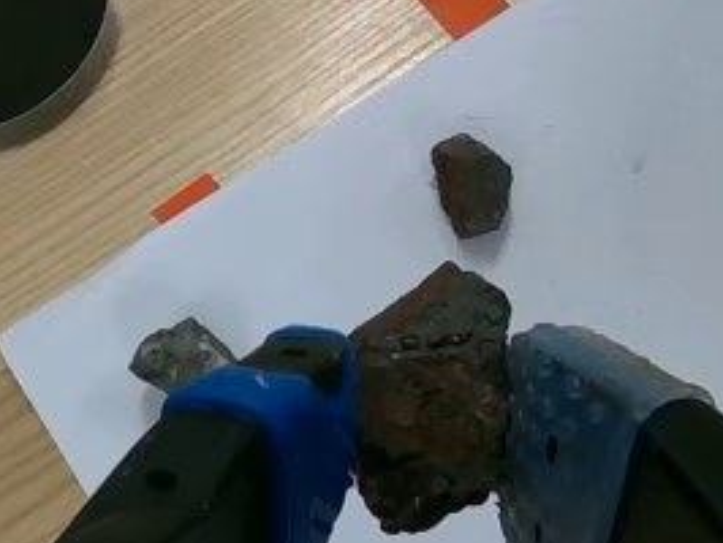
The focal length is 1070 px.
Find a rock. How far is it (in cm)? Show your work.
Location: (436, 378)
Edges: (362, 397), (506, 397)
Span in the image = 506 - 362 = 144 px
Physical span ≈ 1.9 cm
Distance = focal length * physical span / span in the image = 1070 * 1.9 / 144 = 14.1 cm
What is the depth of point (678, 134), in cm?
29.5
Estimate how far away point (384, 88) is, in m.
0.309
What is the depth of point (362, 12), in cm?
31.8
